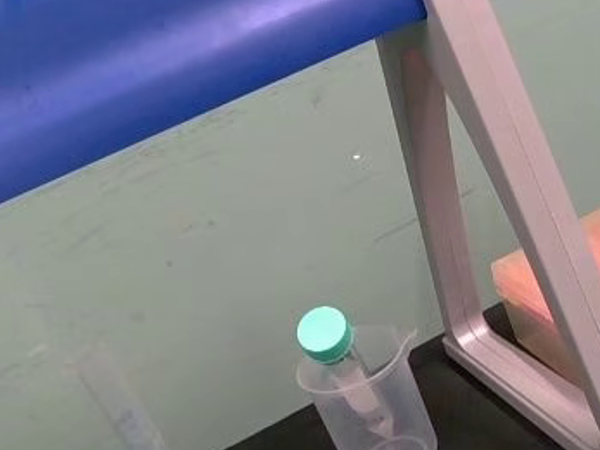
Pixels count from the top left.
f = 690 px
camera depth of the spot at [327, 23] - 25.2 centimetres
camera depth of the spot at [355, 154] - 68.4 centimetres
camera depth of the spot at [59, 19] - 24.7 centimetres
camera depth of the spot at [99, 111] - 24.9 centimetres
